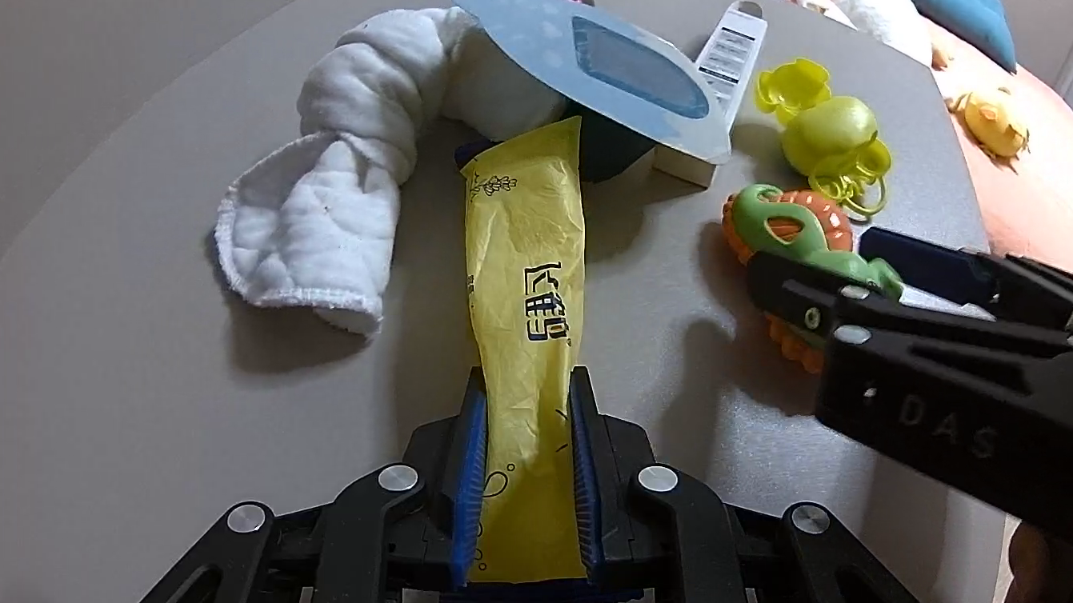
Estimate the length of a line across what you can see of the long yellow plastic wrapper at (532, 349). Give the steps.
Physical span ≈ 2.2 cm
Opposite edges: (479, 351), (576, 349)
Apparent span = √((576 - 479)² + (351 - 349)²) = 97 px
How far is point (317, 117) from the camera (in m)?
0.156
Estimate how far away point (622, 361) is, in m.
0.145
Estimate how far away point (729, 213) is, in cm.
16.7
